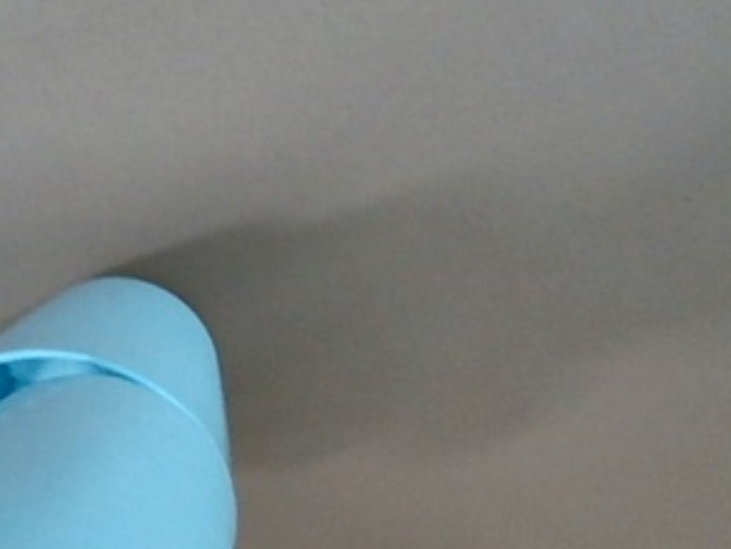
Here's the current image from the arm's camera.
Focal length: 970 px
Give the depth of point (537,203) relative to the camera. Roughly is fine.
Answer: about 28 cm
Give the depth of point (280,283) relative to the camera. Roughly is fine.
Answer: about 28 cm
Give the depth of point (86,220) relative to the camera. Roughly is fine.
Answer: about 27 cm
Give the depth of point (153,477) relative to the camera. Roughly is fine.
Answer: about 16 cm
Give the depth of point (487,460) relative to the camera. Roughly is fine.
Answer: about 30 cm
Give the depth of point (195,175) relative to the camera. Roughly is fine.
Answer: about 27 cm
